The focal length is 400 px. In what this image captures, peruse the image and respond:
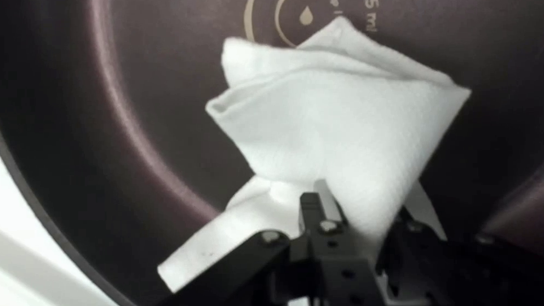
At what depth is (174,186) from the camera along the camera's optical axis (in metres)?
0.23

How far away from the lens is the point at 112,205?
8.44 inches

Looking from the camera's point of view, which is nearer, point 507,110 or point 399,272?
point 399,272

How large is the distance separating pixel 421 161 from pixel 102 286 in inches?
6.05

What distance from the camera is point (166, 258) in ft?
0.68

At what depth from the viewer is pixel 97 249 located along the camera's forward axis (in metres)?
0.20

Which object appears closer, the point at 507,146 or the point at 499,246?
the point at 499,246

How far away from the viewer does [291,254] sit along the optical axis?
0.12 meters

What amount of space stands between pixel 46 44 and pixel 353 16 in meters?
0.16

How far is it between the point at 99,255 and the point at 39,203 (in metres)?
0.04

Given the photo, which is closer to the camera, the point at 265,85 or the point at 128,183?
the point at 265,85

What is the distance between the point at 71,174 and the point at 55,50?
68mm

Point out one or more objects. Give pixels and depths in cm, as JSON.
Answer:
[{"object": "towel", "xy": [337, 114], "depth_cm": 14.8}, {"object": "pan floor", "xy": [166, 76], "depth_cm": 21.8}]

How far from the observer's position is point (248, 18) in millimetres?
195

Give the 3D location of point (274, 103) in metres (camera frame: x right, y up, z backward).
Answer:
(0.001, 0.020, -0.161)

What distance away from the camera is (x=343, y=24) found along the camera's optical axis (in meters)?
0.17

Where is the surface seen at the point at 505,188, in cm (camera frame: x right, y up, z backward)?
(10.0, -1.5, -17.2)

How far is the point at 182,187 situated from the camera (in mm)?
226
